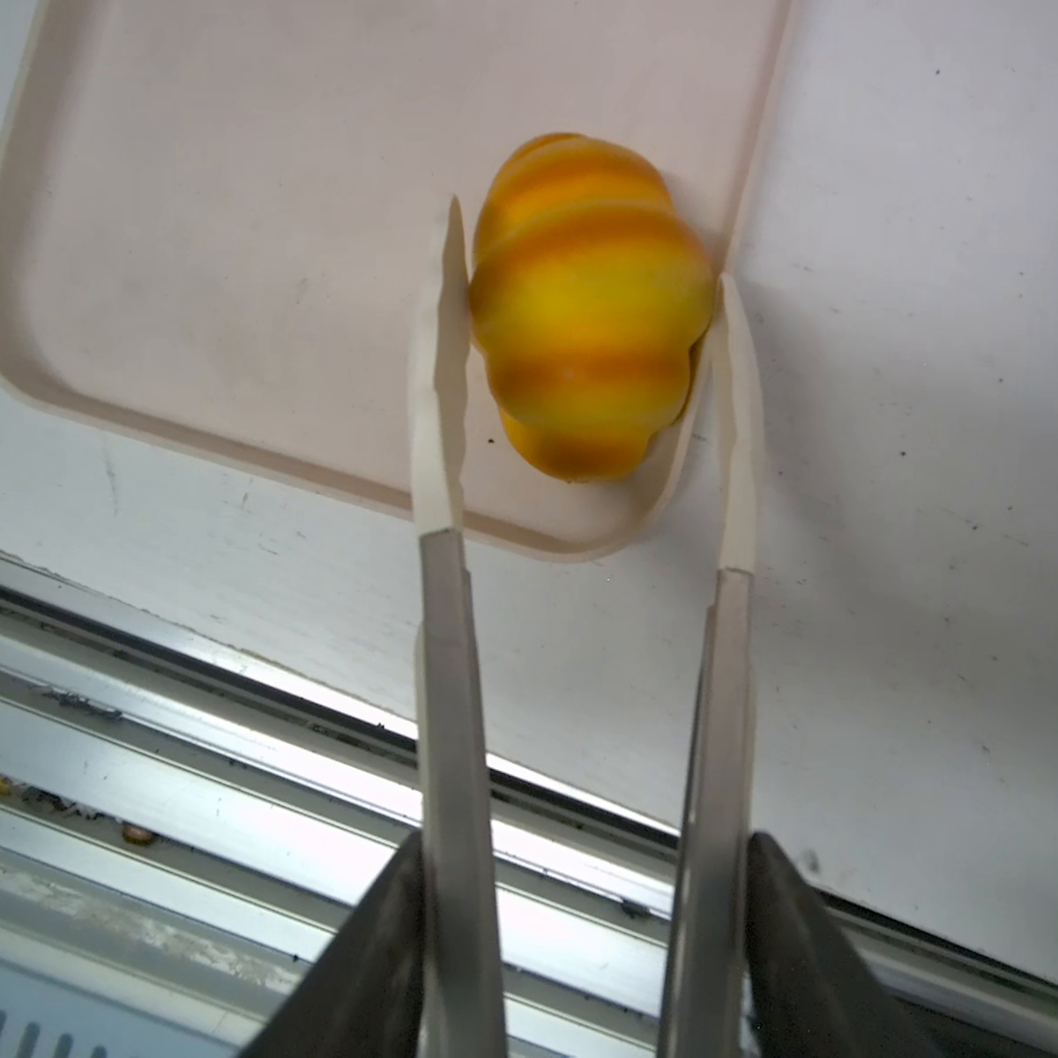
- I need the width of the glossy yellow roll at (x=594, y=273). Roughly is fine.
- About 6 cm across.
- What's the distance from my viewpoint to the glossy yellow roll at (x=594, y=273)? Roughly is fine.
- Its depth is about 14 cm.
